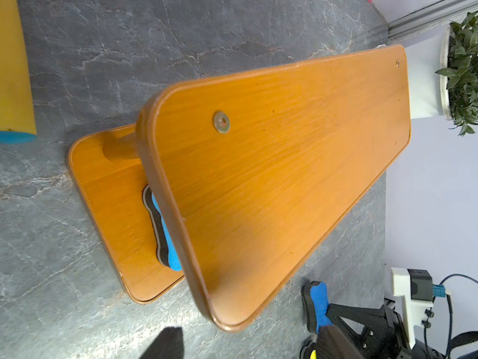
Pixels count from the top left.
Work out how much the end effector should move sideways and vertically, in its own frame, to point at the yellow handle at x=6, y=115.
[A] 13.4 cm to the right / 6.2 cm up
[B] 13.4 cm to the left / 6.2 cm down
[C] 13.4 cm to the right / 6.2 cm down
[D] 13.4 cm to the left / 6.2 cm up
D
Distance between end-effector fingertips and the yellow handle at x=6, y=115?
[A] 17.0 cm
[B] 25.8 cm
A
